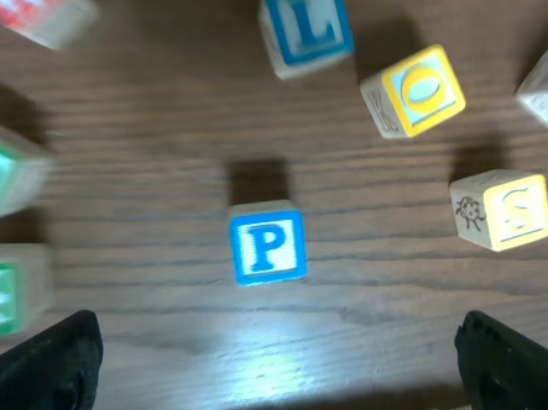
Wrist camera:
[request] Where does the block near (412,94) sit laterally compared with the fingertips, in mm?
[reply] That's 58 millimeters to the right.
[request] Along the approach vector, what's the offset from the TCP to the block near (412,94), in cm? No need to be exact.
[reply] 10 centimeters along the approach axis.
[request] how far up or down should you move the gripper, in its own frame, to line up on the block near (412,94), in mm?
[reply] The gripper should go 35 millimeters up.
